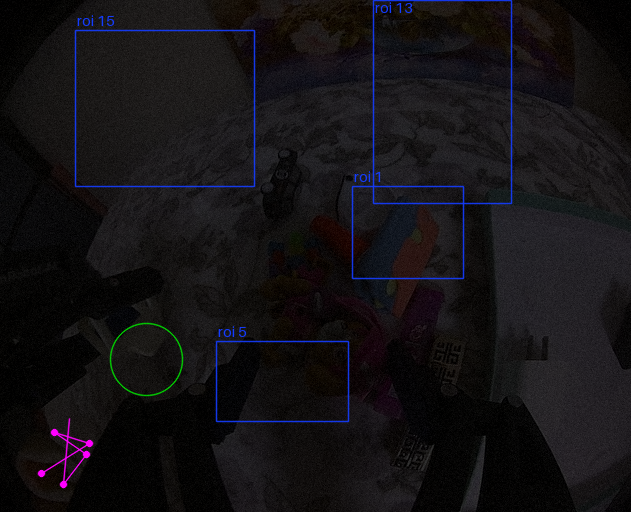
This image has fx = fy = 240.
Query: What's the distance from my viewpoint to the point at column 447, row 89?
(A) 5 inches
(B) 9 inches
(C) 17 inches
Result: B
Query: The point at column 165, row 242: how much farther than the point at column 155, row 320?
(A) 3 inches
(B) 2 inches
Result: B
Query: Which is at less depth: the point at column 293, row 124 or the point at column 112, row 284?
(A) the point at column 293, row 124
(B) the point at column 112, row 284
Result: B
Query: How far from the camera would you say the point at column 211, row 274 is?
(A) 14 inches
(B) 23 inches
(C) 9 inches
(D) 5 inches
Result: C
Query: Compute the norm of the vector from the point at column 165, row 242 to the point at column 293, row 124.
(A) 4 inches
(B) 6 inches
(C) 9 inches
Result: C
